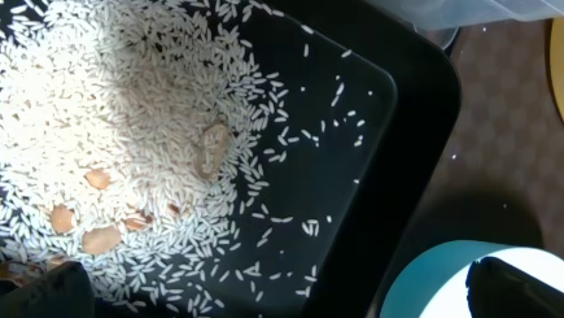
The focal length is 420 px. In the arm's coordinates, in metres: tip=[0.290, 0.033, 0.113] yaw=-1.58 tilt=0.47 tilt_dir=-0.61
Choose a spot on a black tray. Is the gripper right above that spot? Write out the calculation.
Black tray: pixel (323, 192)
Where the gripper would land: (207, 184)
Offset right in the image ≈ 0.062 m
Offset up in the image ≈ -0.007 m
Image right, in the arm's axes = (cos(yaw), sin(yaw)) = (cos(-1.58), sin(-1.58)) = (-0.009, -1.000)
Image up, in the arm's axes = (-sin(yaw), cos(yaw)) = (1.000, -0.009)
Move = offset right × image right + offset up × image up = 0.062 × (-0.009, -1.000) + (-0.007) × (1.000, -0.009) = (-0.008, -0.062) m
New position = tip + move = (0.290, 0.033) + (-0.008, -0.062) = (0.282, -0.029) m
Length of the move = √((-0.008)² + (-0.062)²) = 0.063 m
Lined up (within 0.02 m)? 0.063 ≥ 0.02, so no
